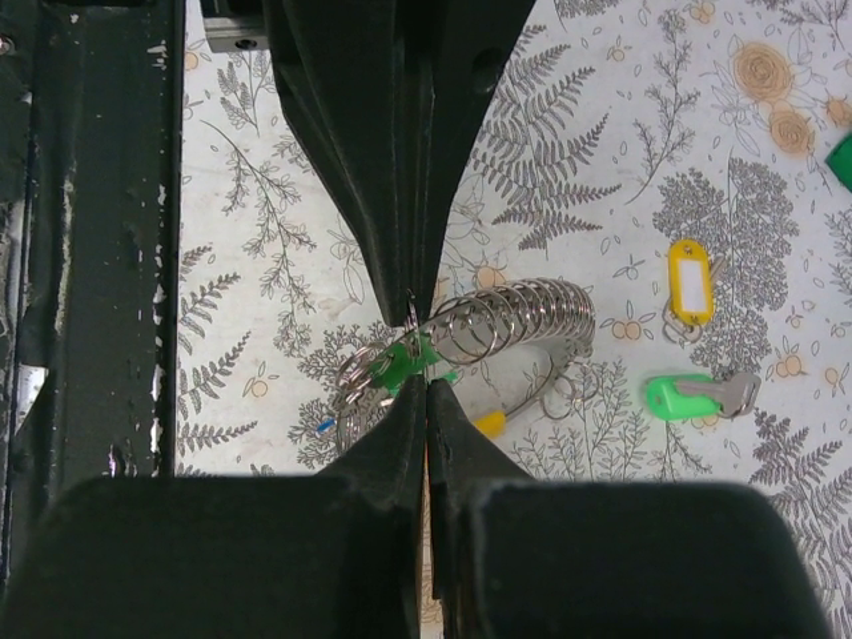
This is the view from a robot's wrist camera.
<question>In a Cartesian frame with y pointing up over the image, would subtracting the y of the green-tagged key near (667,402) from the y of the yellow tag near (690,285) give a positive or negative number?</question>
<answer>Positive</answer>
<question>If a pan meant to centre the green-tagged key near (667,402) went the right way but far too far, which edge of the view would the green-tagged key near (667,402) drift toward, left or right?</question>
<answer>Left</answer>
